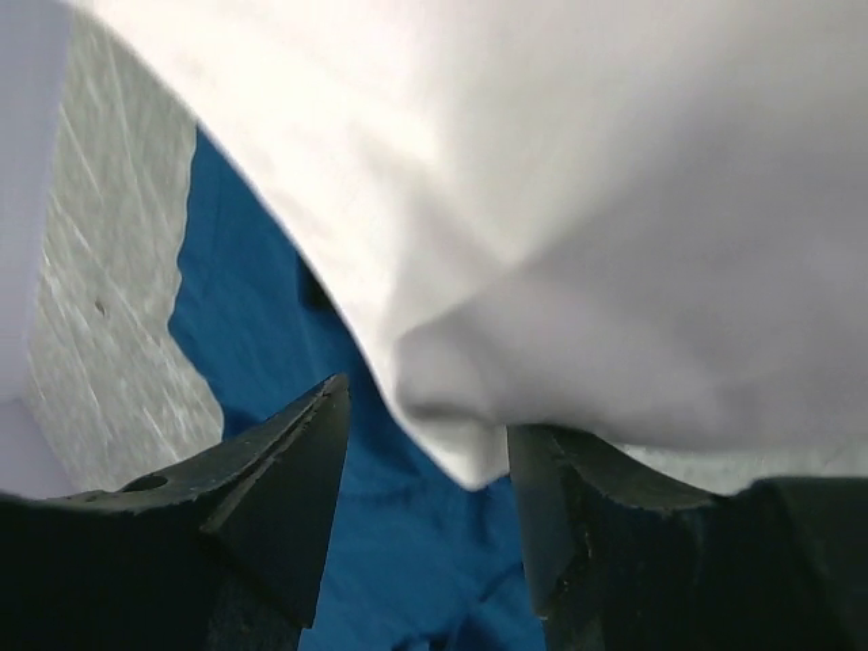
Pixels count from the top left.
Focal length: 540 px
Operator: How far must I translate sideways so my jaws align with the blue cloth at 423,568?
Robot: left 0.5 centimetres
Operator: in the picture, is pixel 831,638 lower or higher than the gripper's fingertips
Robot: lower
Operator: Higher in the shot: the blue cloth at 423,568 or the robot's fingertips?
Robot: the robot's fingertips
